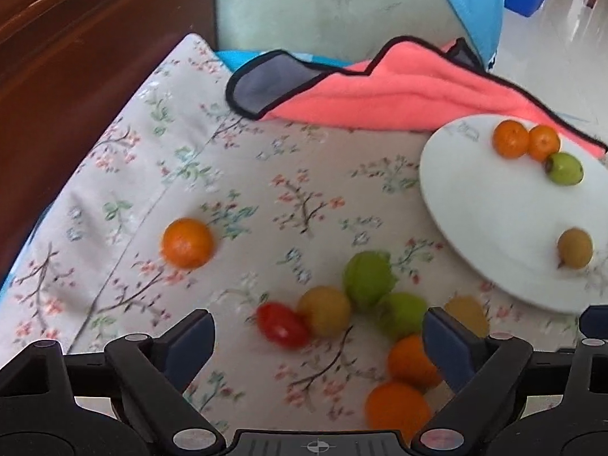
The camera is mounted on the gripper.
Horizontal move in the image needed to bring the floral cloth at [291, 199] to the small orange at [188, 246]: left.
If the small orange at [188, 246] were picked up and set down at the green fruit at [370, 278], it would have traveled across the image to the right.
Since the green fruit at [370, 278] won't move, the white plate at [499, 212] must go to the left in the image to meet it.
